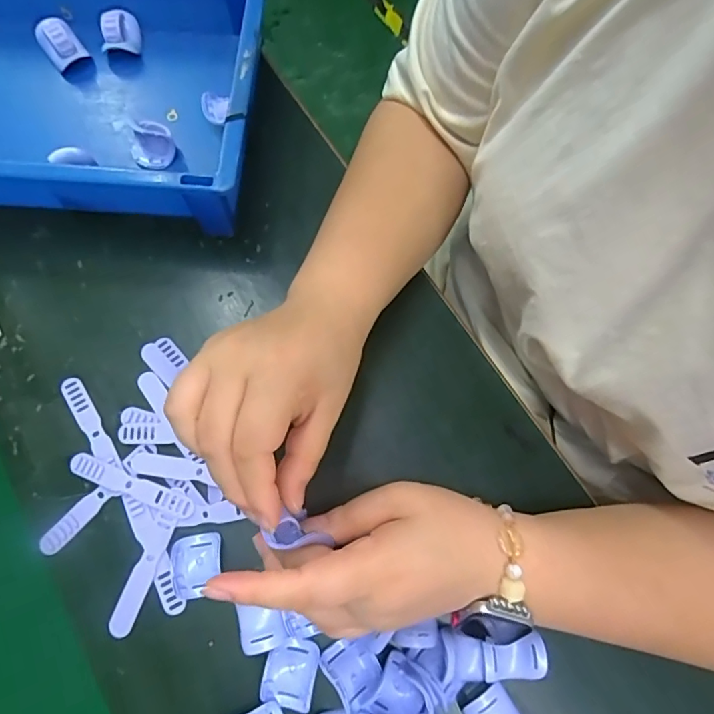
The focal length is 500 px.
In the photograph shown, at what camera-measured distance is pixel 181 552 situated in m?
0.324

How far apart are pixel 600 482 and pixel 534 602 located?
163mm

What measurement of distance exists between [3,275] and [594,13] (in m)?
0.427

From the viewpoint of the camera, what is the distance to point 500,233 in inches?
11.59

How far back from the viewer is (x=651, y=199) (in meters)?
0.228

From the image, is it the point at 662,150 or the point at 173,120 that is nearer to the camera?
the point at 662,150

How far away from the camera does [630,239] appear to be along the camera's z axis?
0.241 m

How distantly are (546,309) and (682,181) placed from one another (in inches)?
3.38

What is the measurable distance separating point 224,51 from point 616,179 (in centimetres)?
37.7

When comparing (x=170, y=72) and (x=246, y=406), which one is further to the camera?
(x=170, y=72)

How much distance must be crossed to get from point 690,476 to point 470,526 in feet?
0.396

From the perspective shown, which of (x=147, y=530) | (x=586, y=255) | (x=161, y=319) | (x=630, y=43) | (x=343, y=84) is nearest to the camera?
(x=630, y=43)

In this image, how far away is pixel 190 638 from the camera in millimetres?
320

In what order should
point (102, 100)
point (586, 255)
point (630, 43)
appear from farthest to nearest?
1. point (102, 100)
2. point (586, 255)
3. point (630, 43)

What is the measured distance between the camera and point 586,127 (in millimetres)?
236

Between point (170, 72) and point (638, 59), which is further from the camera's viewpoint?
point (170, 72)

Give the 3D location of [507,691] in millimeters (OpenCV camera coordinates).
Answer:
(92, 204, 306)

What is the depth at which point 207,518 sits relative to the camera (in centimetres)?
33.2

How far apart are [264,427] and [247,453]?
14 millimetres

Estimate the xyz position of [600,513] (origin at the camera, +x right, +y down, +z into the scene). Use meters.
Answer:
(0.151, 0.097, 0.311)

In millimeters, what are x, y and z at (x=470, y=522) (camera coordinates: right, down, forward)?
(60, 87, 263)

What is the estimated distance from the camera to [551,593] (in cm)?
27.0

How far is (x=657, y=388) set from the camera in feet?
0.816
